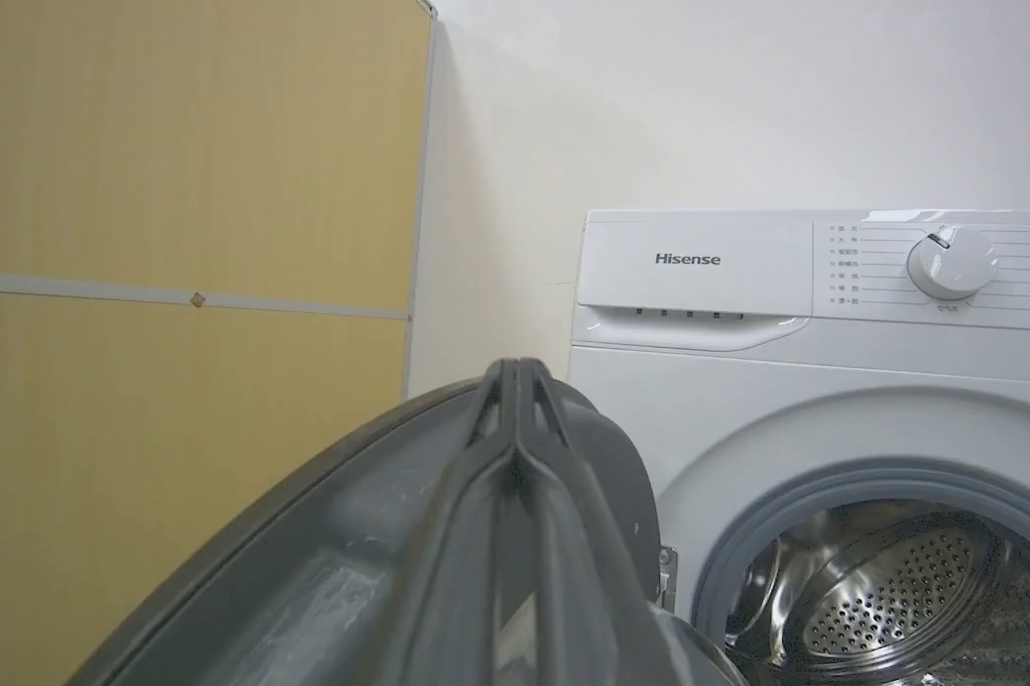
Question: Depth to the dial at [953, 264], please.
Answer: Along the camera's viewing axis, the dial at [953, 264] is 36.4 centimeters out.

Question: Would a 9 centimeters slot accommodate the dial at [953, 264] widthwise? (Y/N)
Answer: Y

